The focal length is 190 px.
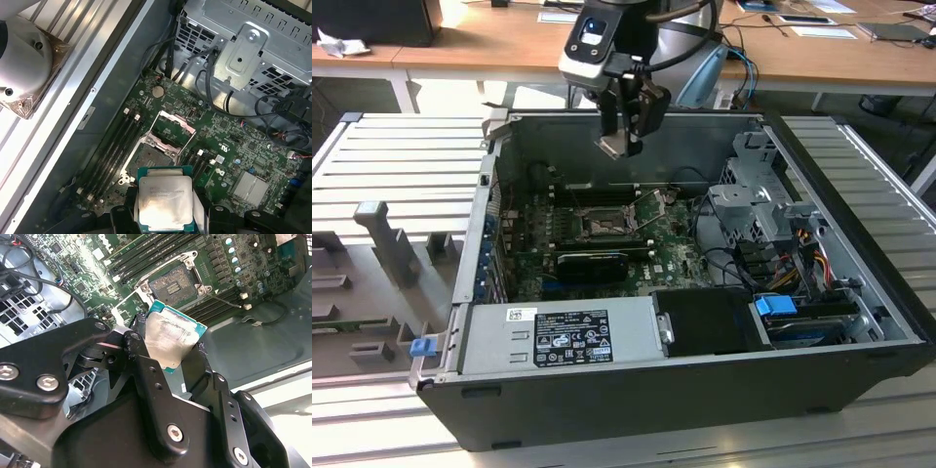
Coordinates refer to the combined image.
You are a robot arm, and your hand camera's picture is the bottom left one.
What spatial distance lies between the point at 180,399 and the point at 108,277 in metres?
0.25

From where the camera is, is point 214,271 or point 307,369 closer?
point 307,369

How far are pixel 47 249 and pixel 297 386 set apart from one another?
35.3 centimetres

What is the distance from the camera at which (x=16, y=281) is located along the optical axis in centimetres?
24.4

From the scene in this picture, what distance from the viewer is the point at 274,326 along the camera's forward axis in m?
0.26

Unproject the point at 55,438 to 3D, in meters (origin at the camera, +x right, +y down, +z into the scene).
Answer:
(-0.029, 0.026, 0.056)

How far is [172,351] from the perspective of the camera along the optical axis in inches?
5.95

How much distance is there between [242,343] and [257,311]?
0.226 ft

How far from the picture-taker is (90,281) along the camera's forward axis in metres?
0.29

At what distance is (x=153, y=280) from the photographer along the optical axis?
285 millimetres

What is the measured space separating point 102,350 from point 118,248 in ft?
0.70

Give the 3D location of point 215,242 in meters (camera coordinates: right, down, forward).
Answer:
(0.081, -0.144, 0.257)

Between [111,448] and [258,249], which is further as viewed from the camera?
[258,249]

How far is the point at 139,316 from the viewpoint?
0.13 metres

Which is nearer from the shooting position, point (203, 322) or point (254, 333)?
point (254, 333)

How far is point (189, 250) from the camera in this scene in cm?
26.3

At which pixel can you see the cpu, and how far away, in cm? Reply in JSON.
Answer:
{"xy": [168, 338], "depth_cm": 14.5}

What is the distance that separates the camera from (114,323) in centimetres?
32.9
